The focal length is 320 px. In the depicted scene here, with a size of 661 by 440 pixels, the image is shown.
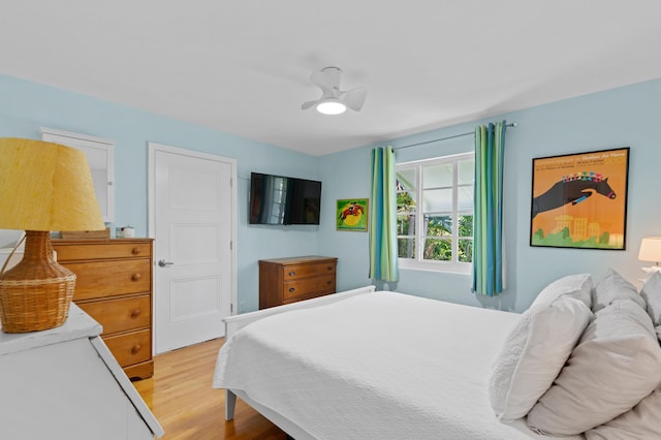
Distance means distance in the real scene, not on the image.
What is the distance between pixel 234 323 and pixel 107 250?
1252mm

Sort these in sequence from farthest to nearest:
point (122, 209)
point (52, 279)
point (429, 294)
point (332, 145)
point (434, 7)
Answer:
point (332, 145), point (429, 294), point (122, 209), point (434, 7), point (52, 279)

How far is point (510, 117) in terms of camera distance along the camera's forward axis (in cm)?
312

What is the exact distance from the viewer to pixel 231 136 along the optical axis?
3934 millimetres

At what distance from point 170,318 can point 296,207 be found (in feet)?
6.71

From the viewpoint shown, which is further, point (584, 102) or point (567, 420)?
point (584, 102)

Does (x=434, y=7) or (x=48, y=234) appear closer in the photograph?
(x=48, y=234)

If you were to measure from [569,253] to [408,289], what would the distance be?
1663 mm

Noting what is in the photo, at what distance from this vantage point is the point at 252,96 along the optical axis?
110 inches

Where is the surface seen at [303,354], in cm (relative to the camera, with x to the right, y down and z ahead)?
(-14, 69, 166)

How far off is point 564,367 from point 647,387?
0.70 ft

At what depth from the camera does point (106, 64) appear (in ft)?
7.50

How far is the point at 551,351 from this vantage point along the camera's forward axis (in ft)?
3.69

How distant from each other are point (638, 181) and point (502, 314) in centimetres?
147

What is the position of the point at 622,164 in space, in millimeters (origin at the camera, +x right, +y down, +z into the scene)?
(2291, -434, 2543)

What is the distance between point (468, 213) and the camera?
11.5ft

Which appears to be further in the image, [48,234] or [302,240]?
[302,240]

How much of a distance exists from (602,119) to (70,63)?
13.4ft

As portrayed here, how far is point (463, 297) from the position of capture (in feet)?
11.2

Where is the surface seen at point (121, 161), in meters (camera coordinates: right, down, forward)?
(-1.96, -0.55, 3.04)

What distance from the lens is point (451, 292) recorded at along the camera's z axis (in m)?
3.52

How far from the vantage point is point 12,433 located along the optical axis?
2.11 feet

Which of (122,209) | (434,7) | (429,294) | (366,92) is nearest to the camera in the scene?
(434,7)
